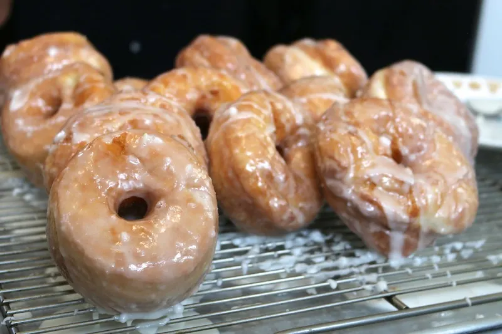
<question>For a two-finger grasp, how wide is the donut hole at (x=133, y=208)? Use cm.</question>
<answer>1.8</answer>
<question>Confirm or deny: the glazed donut at (x=133, y=222) is wider than 4 cm. Answer yes or no.</question>
<answer>yes</answer>
<question>Tell me the distance between the donut hole at (x=133, y=208) and the glazed donut at (x=133, y=222). Use cm.</question>
<answer>3.9</answer>
